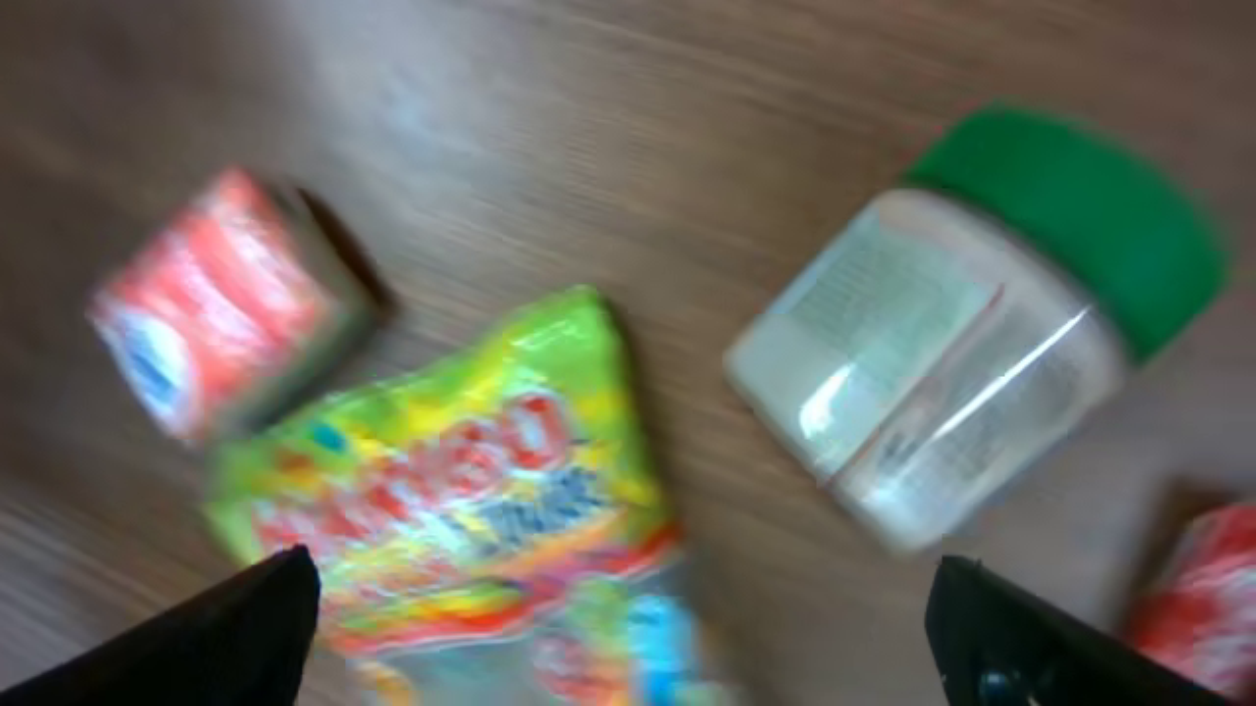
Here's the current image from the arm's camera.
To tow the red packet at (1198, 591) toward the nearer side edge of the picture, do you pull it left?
no
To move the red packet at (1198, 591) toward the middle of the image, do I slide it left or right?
left
